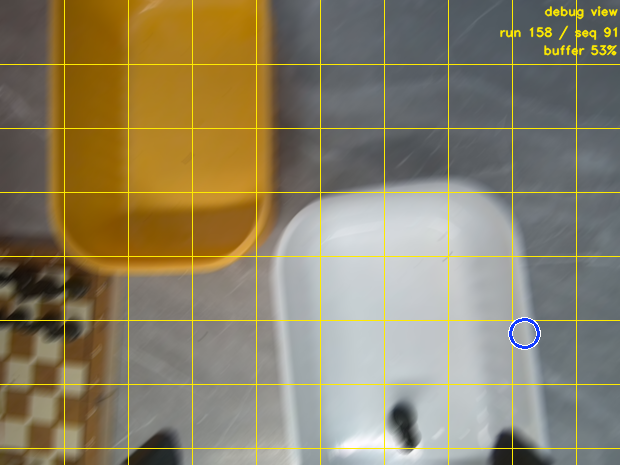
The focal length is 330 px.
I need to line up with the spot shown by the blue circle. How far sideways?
0.124 metres right
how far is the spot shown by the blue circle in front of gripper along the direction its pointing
0.103 metres
